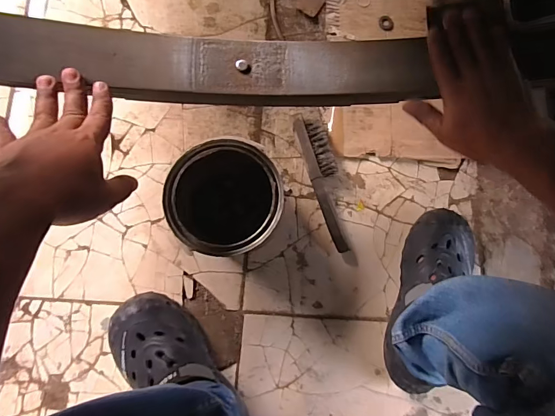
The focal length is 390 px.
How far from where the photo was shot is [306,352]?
24.85 inches

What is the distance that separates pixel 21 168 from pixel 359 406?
56.6 cm

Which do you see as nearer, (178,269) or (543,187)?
(543,187)

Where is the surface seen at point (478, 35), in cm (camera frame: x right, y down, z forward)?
(20.9, -17.9, 36.9)

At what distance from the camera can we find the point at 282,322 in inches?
25.24

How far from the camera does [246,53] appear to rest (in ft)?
1.362

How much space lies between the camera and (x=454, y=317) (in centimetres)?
49.0

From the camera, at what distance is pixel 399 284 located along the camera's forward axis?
2.082 feet

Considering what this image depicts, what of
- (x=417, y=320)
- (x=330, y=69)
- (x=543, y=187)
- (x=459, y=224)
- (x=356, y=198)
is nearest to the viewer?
(x=543, y=187)

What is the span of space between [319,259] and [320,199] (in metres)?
0.102

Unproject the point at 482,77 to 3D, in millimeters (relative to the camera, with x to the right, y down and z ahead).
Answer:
(205, -131, 358)

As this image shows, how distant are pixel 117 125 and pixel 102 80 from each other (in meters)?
0.297

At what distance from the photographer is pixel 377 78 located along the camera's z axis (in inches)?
16.27

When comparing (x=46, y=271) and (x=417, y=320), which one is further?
(x=46, y=271)

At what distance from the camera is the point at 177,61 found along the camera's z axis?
16.02 inches

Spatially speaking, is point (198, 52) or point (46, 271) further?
point (46, 271)

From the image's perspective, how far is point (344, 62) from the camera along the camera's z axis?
1.346ft

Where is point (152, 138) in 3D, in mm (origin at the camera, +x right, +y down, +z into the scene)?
(-207, -120, 675)

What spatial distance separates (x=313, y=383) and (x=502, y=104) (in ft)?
1.618

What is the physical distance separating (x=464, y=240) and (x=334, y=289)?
0.226m

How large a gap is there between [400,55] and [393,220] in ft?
1.059

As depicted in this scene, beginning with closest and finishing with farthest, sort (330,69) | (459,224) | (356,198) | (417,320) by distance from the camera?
(330,69), (417,320), (459,224), (356,198)

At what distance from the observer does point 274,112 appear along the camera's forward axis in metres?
0.669
